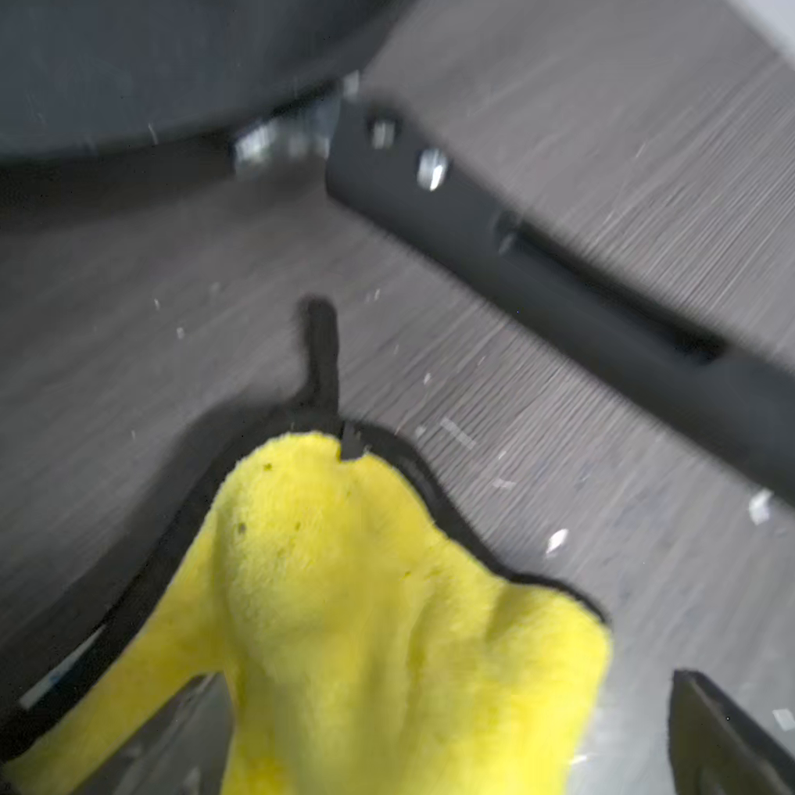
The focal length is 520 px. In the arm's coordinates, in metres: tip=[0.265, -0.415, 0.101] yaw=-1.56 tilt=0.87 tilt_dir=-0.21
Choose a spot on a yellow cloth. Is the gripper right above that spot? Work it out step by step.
Yellow cloth: pixel (410, 671)
Going straight down, the gripper lands at: (387, 679)
Offset right in the image ≈ 0.007 m
Offset up in the image ≈ 0.001 m
Image right, in the arm's axes = (cos(yaw), sin(yaw)) = (cos(-1.56), sin(-1.56)) = (0.011, -1.000)
Image up, in the arm's axes = (-sin(yaw), cos(yaw)) = (1.000, 0.011)
Move = offset right · image right + offset up · image up = 0.007 · (0.011, -1.000) + 0.001 · (1.000, 0.011) = (0.001, -0.007) m
Target = tip + move = (0.265, -0.415) + (0.001, -0.007) = (0.266, -0.422) m
Length of the move = √(0.001² + (-0.007)²) = 0.007 m
Lined up (within 0.02 m)? 0.007 < 0.02, so yes
